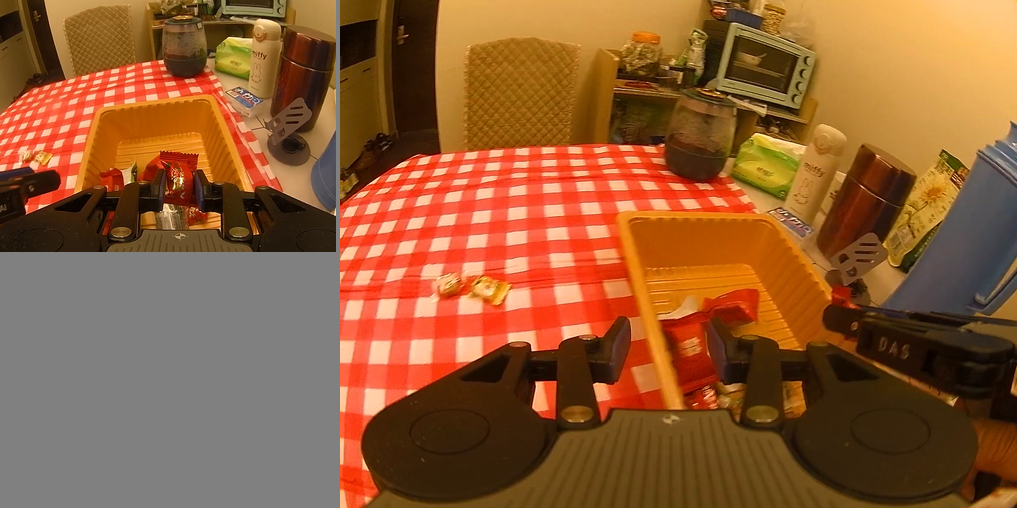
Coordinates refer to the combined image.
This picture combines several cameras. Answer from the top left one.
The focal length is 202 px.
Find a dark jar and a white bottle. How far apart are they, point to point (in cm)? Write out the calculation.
Dark jar: pixel (184, 47), depth ≈ 49.4 cm
White bottle: pixel (264, 58), depth ≈ 39.7 cm
Offset across the image ≈ 18.0 cm
Depth offset = 49.4 − 39.7 = 9.7 cm
Distance = √(offset across the image² + depth offset²) = √(18.0² + 9.7²) = 20.4 cm
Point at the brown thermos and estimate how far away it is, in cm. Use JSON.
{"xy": [306, 74], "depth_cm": 29.4}
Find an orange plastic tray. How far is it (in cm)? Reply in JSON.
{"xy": [153, 103], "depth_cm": 34.8}
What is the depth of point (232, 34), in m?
1.129
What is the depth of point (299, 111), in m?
0.286
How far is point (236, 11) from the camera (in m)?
1.007
